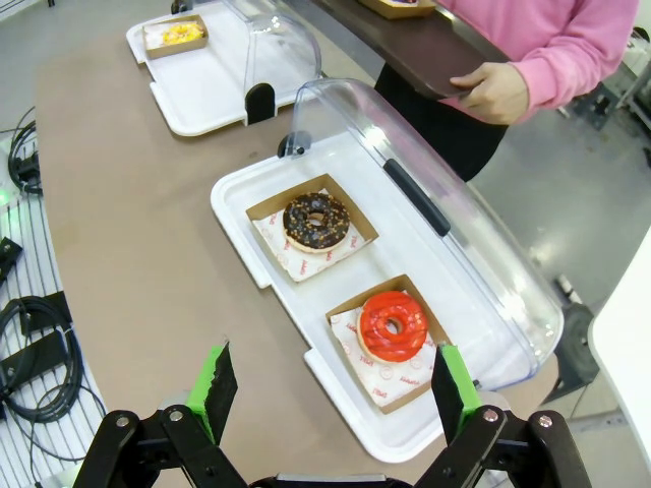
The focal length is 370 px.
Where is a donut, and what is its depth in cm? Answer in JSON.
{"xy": [388, 309], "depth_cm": 45.5}
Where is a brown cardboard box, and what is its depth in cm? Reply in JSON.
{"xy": [401, 284], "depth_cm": 48.7}
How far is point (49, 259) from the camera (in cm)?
57.9
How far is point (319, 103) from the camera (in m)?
0.442
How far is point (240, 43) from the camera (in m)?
0.725
